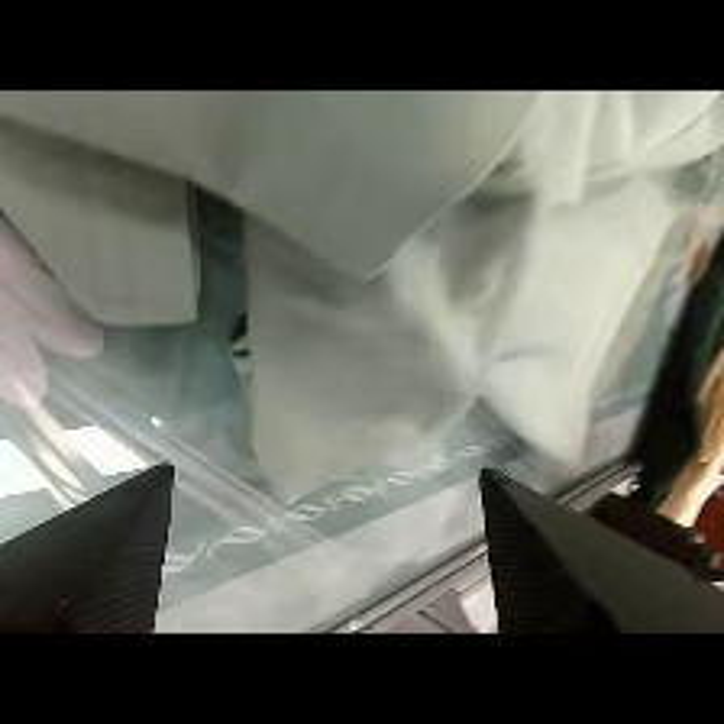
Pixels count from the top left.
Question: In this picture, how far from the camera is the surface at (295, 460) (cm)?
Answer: Looks like 29.4 cm.

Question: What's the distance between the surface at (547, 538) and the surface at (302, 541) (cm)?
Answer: Best guess: 24.3 cm.

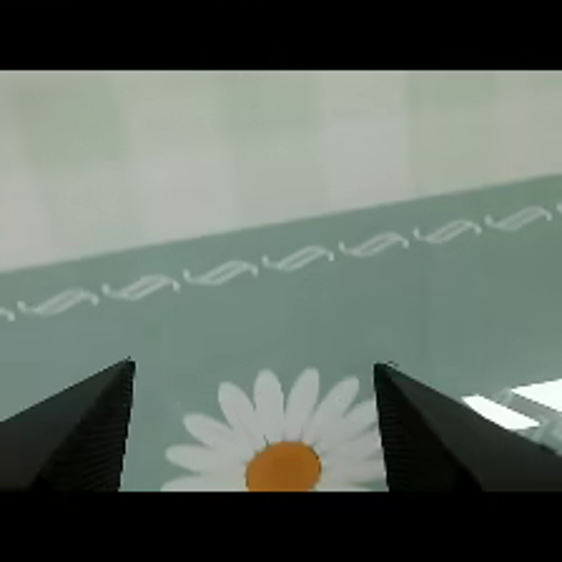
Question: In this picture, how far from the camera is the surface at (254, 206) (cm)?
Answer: Looks like 26.2 cm.

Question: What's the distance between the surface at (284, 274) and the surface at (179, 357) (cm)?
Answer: Best guess: 6.1 cm.

